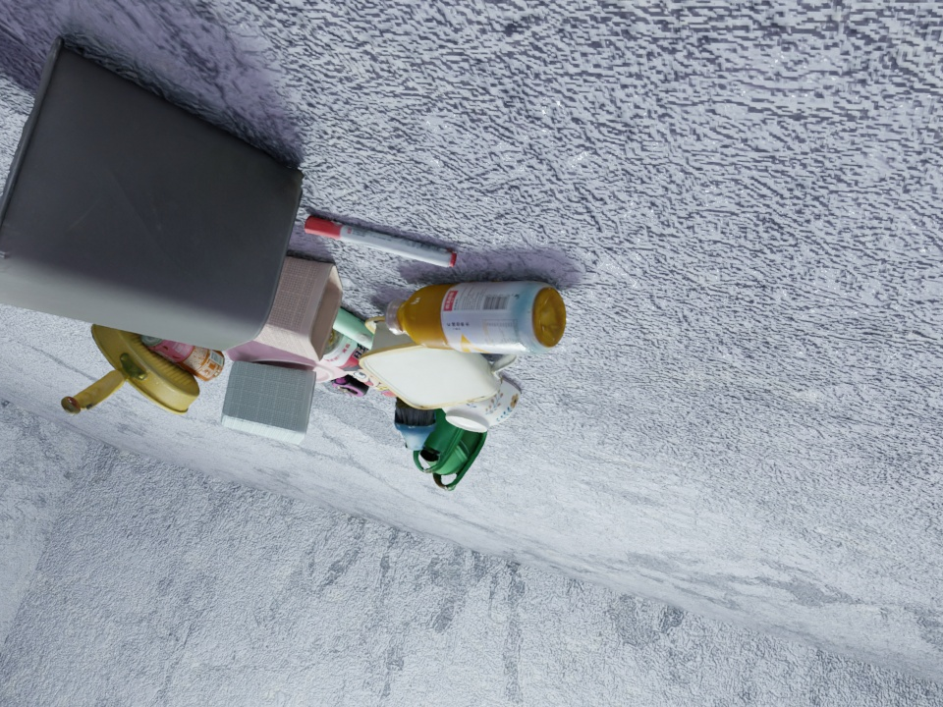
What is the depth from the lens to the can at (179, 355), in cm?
141.8
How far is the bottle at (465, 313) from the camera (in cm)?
86.8
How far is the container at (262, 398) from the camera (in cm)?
119.6
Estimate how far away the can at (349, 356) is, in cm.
115.0
